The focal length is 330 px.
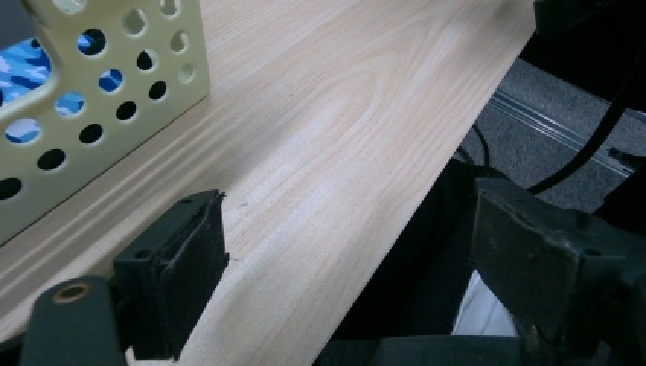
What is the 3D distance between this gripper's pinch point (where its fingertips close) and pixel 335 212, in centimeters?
3.0

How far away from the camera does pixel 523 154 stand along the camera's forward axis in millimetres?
1042

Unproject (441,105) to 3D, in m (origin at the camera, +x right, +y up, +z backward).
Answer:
(0.067, 0.044, -0.186)

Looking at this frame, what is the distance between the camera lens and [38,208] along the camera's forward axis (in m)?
0.119

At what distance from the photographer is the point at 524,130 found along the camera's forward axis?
1.101 meters

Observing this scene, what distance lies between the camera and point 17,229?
118 mm

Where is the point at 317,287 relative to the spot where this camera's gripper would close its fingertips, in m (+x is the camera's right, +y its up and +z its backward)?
(-0.012, -0.032, -0.012)

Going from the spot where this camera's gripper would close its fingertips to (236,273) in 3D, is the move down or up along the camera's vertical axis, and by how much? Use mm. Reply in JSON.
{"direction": "down", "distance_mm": 26}

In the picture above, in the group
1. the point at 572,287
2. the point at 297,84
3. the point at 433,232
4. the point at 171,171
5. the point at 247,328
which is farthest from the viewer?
the point at 433,232

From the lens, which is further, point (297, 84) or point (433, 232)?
point (433, 232)

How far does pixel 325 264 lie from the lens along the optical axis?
0.130m

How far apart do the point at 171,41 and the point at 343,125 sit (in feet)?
0.277

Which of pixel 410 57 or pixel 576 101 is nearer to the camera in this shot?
pixel 410 57

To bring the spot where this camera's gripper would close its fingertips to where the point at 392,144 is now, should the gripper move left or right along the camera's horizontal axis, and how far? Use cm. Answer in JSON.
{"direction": "right", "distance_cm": 2.5}

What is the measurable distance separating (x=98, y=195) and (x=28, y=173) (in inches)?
1.02

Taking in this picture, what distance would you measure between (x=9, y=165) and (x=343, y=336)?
176 millimetres

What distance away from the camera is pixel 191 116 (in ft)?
0.518

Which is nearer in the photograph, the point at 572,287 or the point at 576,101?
the point at 572,287

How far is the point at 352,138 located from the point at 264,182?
0.050 m

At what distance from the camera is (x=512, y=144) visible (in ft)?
3.482

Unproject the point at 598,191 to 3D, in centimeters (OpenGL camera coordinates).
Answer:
(82.3, -2.4, -98.2)

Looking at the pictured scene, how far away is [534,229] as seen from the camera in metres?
0.069

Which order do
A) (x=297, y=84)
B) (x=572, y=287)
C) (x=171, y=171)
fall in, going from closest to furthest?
(x=572, y=287) < (x=171, y=171) < (x=297, y=84)

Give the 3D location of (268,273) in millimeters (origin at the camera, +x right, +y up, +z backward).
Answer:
(-20, -34, -125)

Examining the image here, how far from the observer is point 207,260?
0.083 metres

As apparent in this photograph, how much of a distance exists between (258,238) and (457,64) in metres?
0.166

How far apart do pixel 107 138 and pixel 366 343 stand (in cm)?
17.2
